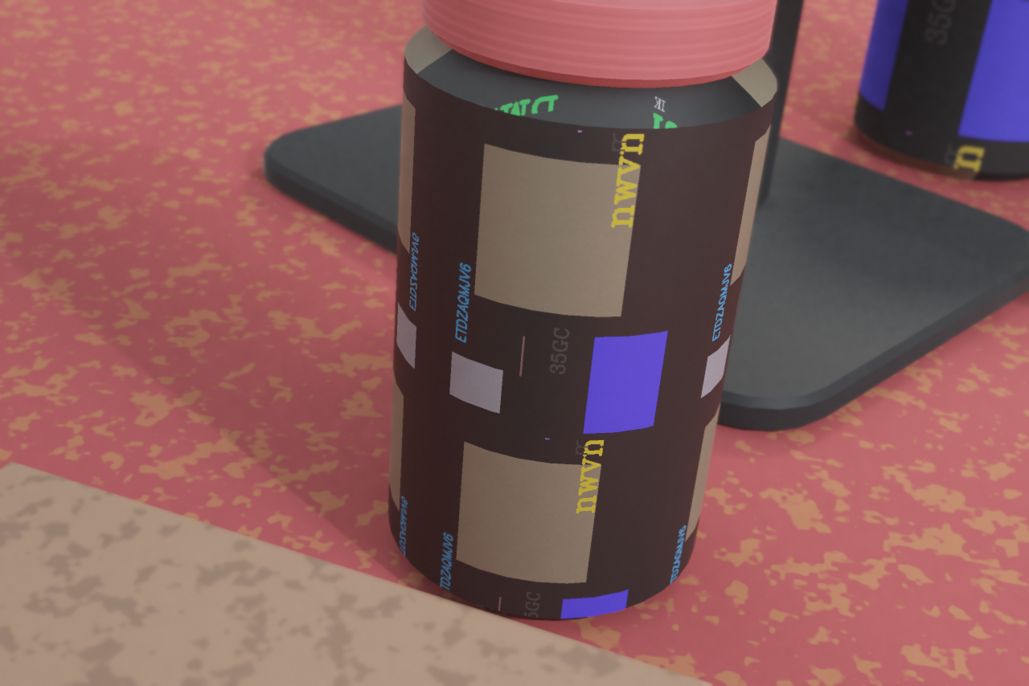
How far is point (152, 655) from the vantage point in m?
0.129

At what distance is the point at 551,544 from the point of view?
0.245 metres

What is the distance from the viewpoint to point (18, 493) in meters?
0.150

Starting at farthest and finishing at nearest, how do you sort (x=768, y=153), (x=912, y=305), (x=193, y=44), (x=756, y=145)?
(x=193, y=44) → (x=768, y=153) → (x=912, y=305) → (x=756, y=145)

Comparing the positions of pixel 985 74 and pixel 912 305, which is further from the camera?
pixel 985 74

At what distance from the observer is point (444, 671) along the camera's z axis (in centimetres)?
13.1

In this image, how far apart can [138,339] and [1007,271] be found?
0.254 meters

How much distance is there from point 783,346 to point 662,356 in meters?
0.126

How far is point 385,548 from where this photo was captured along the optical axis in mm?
278

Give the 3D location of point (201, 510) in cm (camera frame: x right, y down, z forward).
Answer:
(-6.8, 3.6, 28.4)

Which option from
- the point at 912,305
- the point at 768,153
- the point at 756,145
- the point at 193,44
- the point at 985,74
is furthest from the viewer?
the point at 193,44

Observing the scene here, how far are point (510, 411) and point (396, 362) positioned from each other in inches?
1.25

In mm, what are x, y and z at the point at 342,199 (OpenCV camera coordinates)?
(-53, -45, 409)

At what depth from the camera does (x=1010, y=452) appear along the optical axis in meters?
0.329

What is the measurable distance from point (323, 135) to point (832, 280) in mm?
181

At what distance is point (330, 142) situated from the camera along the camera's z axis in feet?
1.471

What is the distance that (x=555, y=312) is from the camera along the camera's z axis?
0.725 ft

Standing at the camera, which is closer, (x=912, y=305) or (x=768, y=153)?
(x=912, y=305)

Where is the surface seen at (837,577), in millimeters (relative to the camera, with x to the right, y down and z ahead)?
(69, 50, 281)

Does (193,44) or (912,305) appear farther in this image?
(193,44)

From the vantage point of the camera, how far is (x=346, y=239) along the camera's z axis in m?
0.406

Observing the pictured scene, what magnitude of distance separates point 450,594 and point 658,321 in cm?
7.8

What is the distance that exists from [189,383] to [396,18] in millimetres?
333
